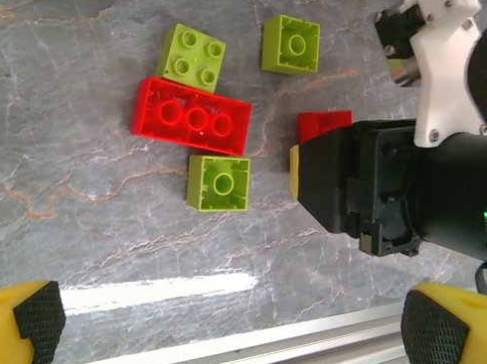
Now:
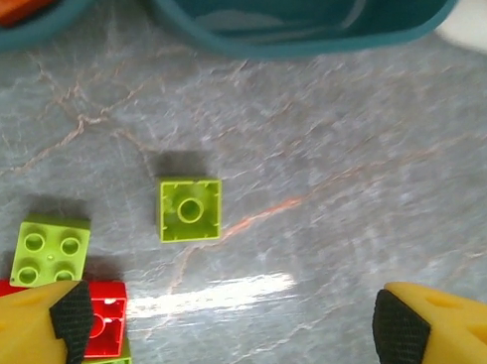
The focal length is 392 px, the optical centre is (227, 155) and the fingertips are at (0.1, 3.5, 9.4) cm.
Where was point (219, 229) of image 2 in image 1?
[316, 65]
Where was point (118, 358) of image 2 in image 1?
[241, 158]
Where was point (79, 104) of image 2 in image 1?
out of view
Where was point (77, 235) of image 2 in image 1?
[219, 42]
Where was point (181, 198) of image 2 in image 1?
[292, 33]
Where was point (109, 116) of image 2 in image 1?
out of view
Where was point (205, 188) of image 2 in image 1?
[308, 29]
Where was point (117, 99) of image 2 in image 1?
out of view
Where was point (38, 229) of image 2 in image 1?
[190, 30]
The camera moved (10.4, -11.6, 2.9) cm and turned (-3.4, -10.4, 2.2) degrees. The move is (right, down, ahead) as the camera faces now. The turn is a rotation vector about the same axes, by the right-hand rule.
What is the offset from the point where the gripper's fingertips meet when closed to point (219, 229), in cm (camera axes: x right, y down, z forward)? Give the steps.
In image 1: (316, 65)
Lens distortion: small
With the camera's turn undone = (316, 65) rotated by (3.4, 10.4, -2.2) degrees = (393, 29)
Parallax in y = 29 - 229 = -200 px
Pixels from centre = 29 - 155 = -126 px
Depth = (focal length · move down - pixels from centre · move ahead) / parallax = (392 · (-11.6) - (-126) · 2.9) / (-200) = (-4547.2 - (-365.4)) / (-200) = -4181.8 / (-200) = 20.9 cm
Right of the camera = (x - centre x) · depth / focal length = (219 - 227) · 20.9 / 392 = -0.4 cm
Down from the camera = (y - centre y) · depth / focal length = (229 - 155) · 20.9 / 392 = 3.9 cm
Offset = (right, down, depth) - fingertips = (-0.4, 3.9, 20.9) - (0.1, 3.5, 9.4) = (-0.5, 0.4, 11.5) cm
Between the fingers? no
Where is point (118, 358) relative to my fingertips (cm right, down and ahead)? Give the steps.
In image 1: (241, 158)
Lens distortion: small
With the camera's turn undone = (241, 158) rotated by (3.4, 10.4, -2.2) degrees = (313, 133)
Parallax in y = 133 - 358 = -225 px
Pixels from centre = 133 - 155 = -22 px
Depth = (focal length · move down - pixels from centre · move ahead) / parallax = (392 · (-11.6) - (-22) · 2.9) / (-225) = (-4547.2 - (-63.8)) / (-225) = -4483.4 / (-225) = 19.9 cm
Right of the camera = (x - centre x) · depth / focal length = (118 - 227) · 19.9 / 392 = -5.5 cm
Down from the camera = (y - centre y) · depth / focal length = (358 - 155) · 19.9 / 392 = 10.3 cm
Offset = (right, down, depth) - fingertips = (-5.5, 10.3, 19.9) - (0.1, 3.5, 9.4) = (-5.6, 6.8, 10.5) cm
Between the fingers? no
